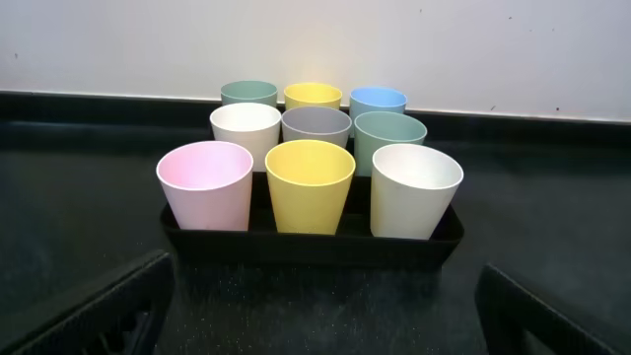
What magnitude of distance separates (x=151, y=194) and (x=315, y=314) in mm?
246

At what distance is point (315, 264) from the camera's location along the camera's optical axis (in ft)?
0.994

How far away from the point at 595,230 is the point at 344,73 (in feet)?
1.295

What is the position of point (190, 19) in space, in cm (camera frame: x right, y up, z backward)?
(-17.6, 23.5, -46.8)

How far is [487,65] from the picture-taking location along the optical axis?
49.4cm

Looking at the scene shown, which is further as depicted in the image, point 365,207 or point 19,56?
point 19,56

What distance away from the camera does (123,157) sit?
17.68 inches

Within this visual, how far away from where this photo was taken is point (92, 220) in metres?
0.340

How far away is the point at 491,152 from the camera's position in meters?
0.558

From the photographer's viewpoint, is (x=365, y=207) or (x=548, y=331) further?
(x=365, y=207)

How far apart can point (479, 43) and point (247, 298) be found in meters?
0.480

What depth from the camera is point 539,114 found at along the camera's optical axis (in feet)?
1.744

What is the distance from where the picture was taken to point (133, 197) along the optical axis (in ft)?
1.228

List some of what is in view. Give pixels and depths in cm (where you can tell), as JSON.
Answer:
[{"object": "black tray", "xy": [307, 248], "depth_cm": 28.2}, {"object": "pink cup", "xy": [205, 182]}, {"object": "yellow cup", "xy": [311, 184]}, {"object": "white cup", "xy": [414, 190]}]

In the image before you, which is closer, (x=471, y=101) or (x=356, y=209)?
(x=356, y=209)

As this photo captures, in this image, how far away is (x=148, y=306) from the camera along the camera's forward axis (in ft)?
0.271

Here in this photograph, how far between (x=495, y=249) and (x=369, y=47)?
330mm

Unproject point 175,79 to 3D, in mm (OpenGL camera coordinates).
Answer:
(-216, 159, -512)
